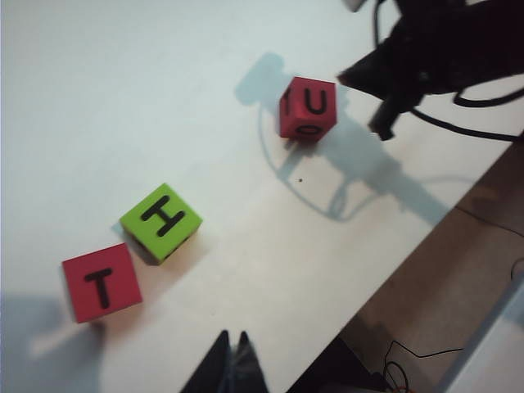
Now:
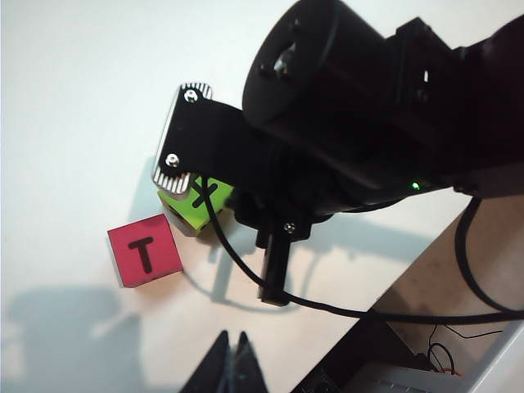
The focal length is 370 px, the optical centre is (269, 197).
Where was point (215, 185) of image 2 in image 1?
[182, 213]
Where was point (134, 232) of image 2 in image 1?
[92, 263]
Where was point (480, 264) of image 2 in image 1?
[432, 283]
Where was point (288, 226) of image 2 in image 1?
moved
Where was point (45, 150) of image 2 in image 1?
out of view
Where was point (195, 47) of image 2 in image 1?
[163, 67]
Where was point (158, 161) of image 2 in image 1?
moved
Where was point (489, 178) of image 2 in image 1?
moved
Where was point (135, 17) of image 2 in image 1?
[100, 33]
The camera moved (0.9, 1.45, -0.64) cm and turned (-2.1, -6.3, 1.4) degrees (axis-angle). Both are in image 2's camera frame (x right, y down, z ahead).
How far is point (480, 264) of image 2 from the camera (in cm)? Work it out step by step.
In image 1: (432, 283)
Lens distortion: small
Corrected for the turn = (432, 283) rotated by (2.1, 6.3, -1.4) degrees = (484, 269)
Disparity in y = 269 − 264 = 5 px, too small to triangulate
Depth ≈ 125.4 cm
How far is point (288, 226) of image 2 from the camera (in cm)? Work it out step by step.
In image 1: it moved, so can't triangulate
Depth ≈ 25.6 cm
